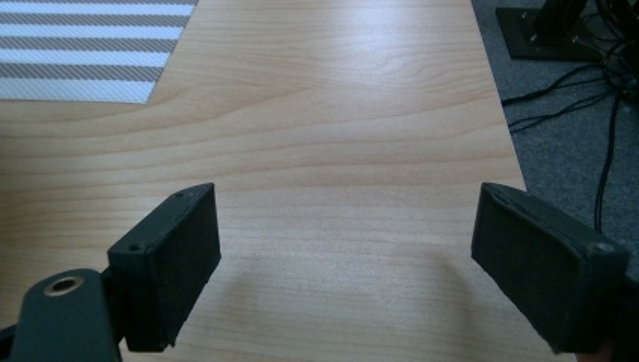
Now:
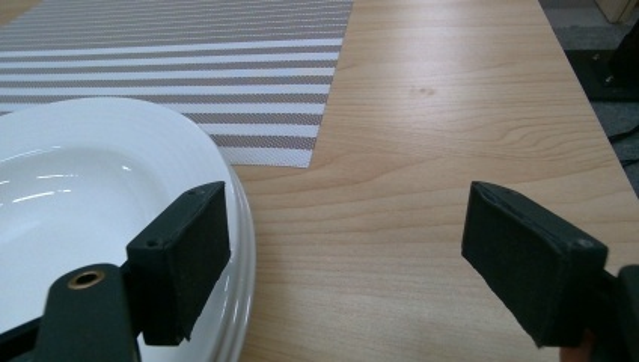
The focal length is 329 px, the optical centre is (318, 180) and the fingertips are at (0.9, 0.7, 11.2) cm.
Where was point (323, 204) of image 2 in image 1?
[155, 147]
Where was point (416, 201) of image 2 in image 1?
[269, 140]
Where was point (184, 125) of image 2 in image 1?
out of view
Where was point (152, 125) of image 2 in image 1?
out of view
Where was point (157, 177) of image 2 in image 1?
out of view
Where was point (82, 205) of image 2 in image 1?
out of view
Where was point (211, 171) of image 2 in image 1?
out of view
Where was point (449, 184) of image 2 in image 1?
[312, 119]
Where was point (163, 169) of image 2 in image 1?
out of view
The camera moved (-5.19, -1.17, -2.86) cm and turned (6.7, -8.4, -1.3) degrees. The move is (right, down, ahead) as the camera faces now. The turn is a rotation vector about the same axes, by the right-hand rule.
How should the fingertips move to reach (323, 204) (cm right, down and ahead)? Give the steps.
In image 1: (155, 147)
Lens distortion: small
Corrected for the turn = (155, 147) rotated by (-6.7, 8.4, 1.3) degrees = (212, 184)
Shift in x = 212 − 323 = -111 px
Pixels from centre = 212 − 318 = -106 px
Depth = (focal length × move right − pixels from centre × move ahead) / shift = (329 × (-5.19) − (-106) × (-2.86)) / (-111) = (-1707.51 − 303.16) / (-111) = -2010.67 / (-111) = 18.1 cm
Right of the camera = (x − centre x) × depth / focal length = (323 − 318) × 18.1 / 329 = 0.3 cm
Down from the camera = (y − centre y) × depth / focal length = (204 − 180) × 18.1 / 329 = 1.3 cm
From the fingertips = (right, down, depth) − fingertips = (0.3, 1.3, 18.1) − (0.9, 0.7, 11.2) = (-0.6, 0.6, 6.9) cm
Between the fingers? no
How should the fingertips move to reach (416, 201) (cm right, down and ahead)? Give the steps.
In image 1: (269, 140)
Lens distortion: small
Corrected for the turn = (269, 140) rotated by (-6.7, 8.4, 1.3) degrees = (318, 178)
Shift in x = 318 − 416 = -98 px
Pixels from centre = 318 − 318 = 0 px
Depth = (focal length × move right − pixels from centre × move ahead) / shift = (329 × (-5.19) − 0 × (-2.86)) / (-98) = (-1707.51 − 0) / (-98) = -1707.51 / (-98) = 17.4 cm
Right of the camera = (x − centre x) × depth / focal length = (416 − 318) × 17.4 / 329 = 5.2 cm
Down from the camera = (y − centre y) × depth / focal length = (201 − 180) × 17.4 / 329 = 1.1 cm
From the fingertips = (right, down, depth) − fingertips = (5.2, 1.1, 17.4) − (0.9, 0.7, 11.2) = (4.3, 0.4, 6.2) cm
Between the fingers? no
